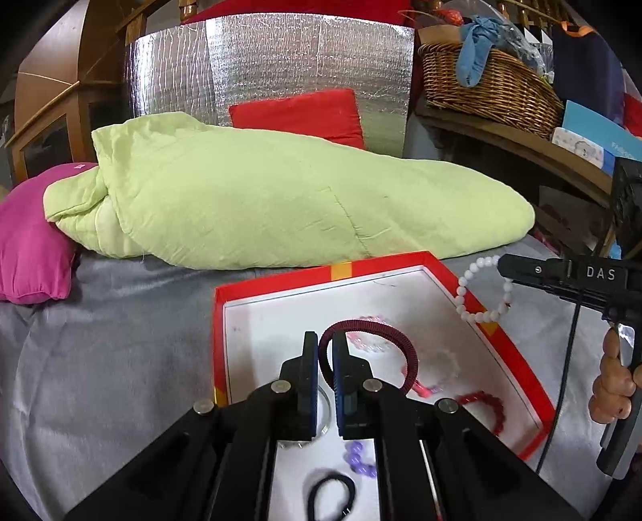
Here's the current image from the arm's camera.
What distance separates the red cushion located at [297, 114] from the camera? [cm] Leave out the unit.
64.4
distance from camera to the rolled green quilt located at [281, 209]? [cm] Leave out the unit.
26.0
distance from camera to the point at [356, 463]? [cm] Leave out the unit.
13.8
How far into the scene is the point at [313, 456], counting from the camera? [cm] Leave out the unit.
14.6
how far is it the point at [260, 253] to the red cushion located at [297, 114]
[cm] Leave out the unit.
59.4
